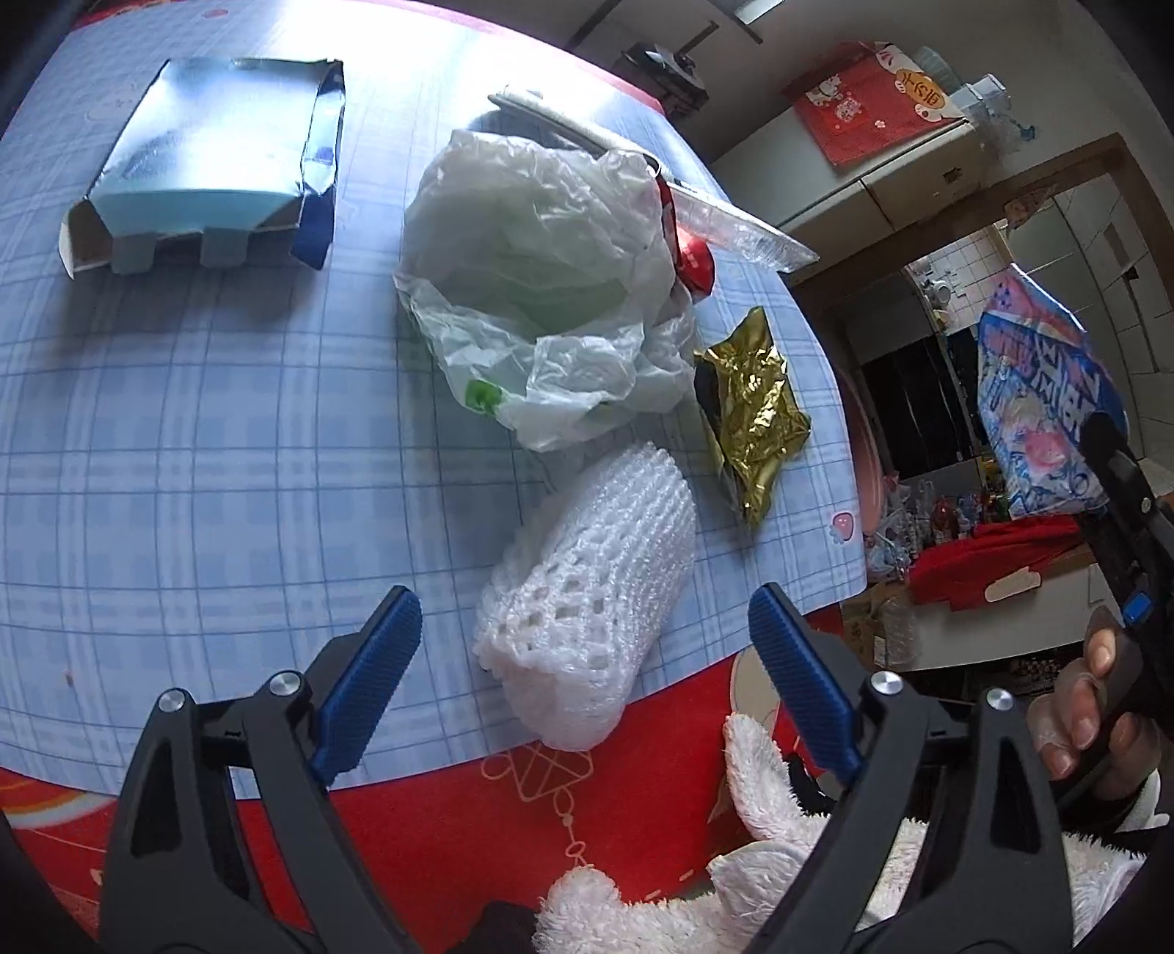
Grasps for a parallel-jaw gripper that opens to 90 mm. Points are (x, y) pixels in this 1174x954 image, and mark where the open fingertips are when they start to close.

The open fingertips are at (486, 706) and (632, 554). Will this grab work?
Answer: No

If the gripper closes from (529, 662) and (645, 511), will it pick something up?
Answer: No

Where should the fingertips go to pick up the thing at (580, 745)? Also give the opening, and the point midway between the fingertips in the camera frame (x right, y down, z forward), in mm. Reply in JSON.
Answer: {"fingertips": [[525, 498], [653, 647]], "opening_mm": 83, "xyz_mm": [2, 42, 171]}

